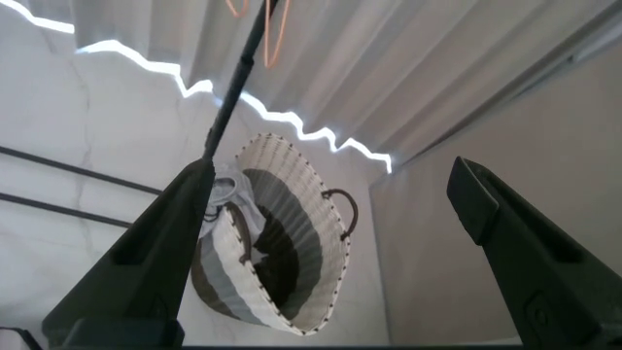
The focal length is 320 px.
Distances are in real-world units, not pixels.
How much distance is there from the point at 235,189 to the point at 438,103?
1.13 m

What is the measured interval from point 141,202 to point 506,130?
132.0cm

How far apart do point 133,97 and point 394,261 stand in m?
1.27

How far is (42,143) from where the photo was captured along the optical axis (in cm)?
101.1

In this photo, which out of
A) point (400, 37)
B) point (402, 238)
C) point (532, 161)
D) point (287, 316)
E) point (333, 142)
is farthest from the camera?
point (333, 142)

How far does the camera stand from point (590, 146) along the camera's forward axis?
89.7 centimetres

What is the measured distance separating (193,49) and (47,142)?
60.2 cm

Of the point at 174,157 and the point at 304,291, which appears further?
the point at 174,157

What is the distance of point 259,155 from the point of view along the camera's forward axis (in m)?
0.93

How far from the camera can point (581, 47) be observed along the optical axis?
1.18m

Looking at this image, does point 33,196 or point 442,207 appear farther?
point 442,207

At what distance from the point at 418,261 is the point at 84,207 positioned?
1.21 meters

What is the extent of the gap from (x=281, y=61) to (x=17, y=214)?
1.02 metres

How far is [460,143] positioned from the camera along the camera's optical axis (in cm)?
128.9

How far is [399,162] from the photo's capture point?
1720 millimetres

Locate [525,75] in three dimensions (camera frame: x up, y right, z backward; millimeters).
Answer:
(406, 882, -1260)

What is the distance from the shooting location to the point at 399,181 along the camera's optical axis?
1.49 meters

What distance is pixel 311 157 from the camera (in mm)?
1535

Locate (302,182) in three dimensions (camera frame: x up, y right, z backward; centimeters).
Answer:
(-2.2, -1.8, -94.8)

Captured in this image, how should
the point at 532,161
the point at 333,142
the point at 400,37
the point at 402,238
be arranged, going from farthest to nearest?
the point at 333,142 → the point at 402,238 → the point at 400,37 → the point at 532,161

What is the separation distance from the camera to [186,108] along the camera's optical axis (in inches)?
52.65

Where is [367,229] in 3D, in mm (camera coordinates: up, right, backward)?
(-258, 279, -1481)

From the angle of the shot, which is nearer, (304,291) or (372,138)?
(304,291)
